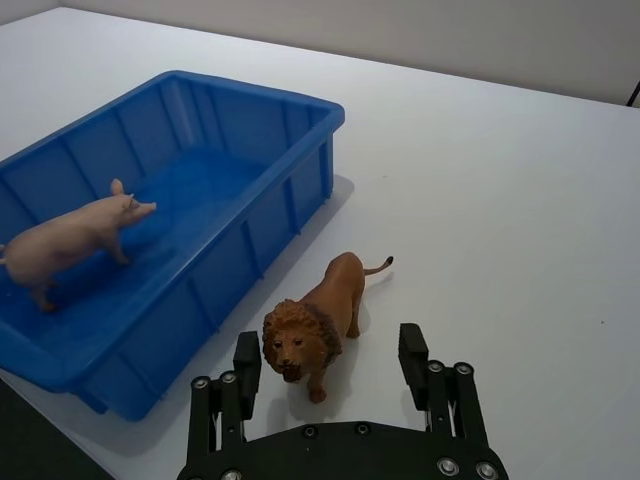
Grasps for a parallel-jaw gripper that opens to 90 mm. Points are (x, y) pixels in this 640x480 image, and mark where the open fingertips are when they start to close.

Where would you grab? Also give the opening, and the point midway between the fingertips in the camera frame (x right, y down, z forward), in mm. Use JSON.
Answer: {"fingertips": [[296, 284], [379, 322]], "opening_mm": 50, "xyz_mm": [10, 33, 208]}

